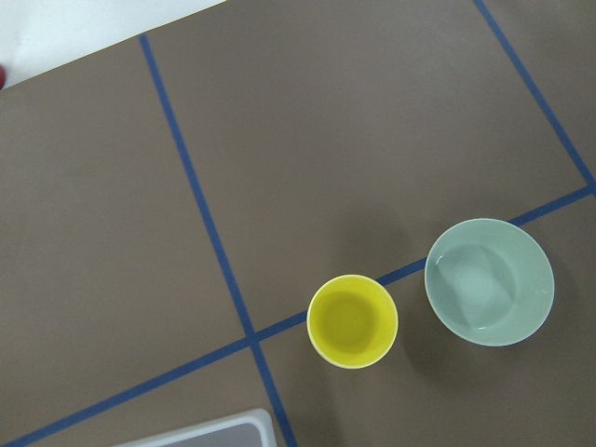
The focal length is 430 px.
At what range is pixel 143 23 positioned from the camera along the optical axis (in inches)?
22.75

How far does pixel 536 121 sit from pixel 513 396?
297 mm

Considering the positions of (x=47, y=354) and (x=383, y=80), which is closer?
(x=47, y=354)

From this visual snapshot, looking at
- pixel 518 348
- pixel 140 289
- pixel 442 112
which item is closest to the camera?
pixel 518 348

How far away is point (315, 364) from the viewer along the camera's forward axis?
1.431ft

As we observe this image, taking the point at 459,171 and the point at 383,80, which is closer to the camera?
the point at 459,171

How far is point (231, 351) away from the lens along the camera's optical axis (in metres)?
0.445

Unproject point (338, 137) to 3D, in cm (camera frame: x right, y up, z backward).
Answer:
(4.6, 10.2, -49.6)

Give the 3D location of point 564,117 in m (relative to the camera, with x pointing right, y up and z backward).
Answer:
(0.300, 0.122, -0.486)

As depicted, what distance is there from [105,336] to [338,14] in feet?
1.517

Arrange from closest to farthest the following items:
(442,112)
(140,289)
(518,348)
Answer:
(518,348) < (140,289) < (442,112)

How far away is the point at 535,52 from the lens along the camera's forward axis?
0.508 m

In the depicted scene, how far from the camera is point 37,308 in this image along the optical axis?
1.534 feet

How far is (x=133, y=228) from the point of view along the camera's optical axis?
48.3 cm

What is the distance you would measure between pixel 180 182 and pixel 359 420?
317mm

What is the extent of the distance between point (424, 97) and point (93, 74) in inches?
15.87

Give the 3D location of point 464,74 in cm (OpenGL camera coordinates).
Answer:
(19.4, 17.7, -50.6)

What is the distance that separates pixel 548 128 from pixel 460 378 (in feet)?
0.956

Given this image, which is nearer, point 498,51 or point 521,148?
point 521,148

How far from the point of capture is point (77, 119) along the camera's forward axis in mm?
522

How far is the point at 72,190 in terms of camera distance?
49.9 centimetres

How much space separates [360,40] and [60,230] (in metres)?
0.415

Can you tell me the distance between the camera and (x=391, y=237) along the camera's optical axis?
1.522 ft
